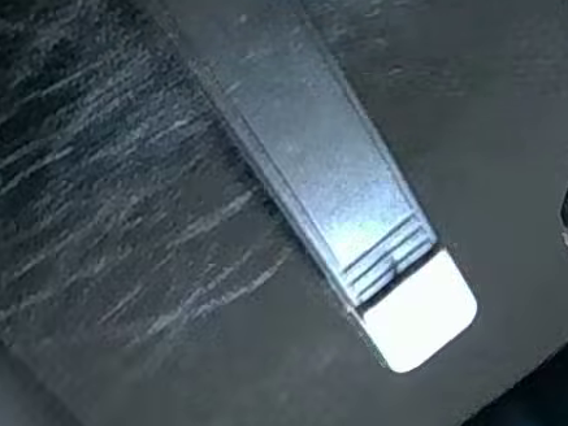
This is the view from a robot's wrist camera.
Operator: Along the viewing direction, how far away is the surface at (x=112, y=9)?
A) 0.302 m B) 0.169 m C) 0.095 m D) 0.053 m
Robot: B) 0.169 m
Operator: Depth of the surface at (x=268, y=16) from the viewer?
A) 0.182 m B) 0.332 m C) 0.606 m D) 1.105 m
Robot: A) 0.182 m
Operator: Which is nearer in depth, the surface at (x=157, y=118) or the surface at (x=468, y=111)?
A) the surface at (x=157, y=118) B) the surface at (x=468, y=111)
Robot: A) the surface at (x=157, y=118)
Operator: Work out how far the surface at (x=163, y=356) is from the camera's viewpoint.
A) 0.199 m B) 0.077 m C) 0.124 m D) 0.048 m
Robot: A) 0.199 m
